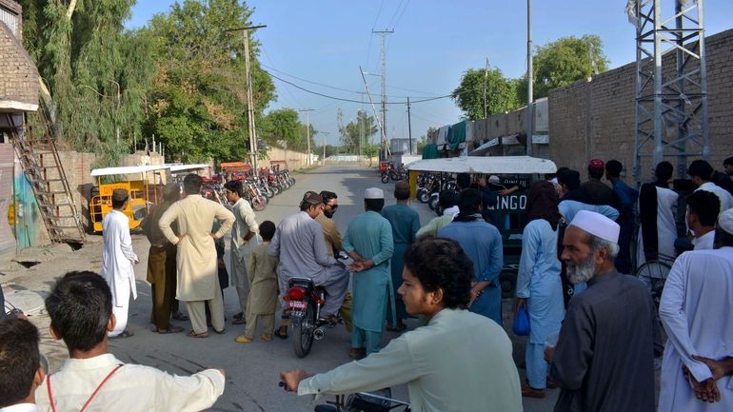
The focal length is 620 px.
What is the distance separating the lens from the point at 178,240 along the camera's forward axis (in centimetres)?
697

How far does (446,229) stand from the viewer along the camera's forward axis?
5305 millimetres

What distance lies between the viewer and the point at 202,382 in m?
2.57

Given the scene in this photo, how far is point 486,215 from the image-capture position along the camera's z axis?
8406 millimetres

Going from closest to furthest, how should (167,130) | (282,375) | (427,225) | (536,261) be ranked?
(282,375)
(536,261)
(427,225)
(167,130)

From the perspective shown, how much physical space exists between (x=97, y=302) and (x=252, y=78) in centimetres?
4160

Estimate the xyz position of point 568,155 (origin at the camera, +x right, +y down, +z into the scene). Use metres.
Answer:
(6.67, -1.66, 20.61)

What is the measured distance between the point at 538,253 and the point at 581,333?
2.51 meters

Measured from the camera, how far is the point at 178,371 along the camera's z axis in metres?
6.11

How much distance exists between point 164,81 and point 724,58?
27.7 meters

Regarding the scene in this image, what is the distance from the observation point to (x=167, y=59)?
35.9 m

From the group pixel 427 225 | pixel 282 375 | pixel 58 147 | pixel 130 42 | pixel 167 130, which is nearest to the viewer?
pixel 282 375

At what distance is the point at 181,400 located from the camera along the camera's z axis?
2490mm

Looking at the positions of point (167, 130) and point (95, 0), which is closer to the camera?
point (95, 0)

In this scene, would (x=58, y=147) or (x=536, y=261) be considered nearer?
(x=536, y=261)

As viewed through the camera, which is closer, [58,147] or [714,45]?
[714,45]

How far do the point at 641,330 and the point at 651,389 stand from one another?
11.0 inches

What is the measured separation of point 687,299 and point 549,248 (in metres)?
1.83

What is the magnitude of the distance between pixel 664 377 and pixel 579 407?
37.6 inches

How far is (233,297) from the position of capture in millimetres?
9336

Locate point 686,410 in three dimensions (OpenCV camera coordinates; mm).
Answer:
(1720, 1099, 3355)

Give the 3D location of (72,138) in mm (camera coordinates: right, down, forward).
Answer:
(-9237, -2126, 19656)

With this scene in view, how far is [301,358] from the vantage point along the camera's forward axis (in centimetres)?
636
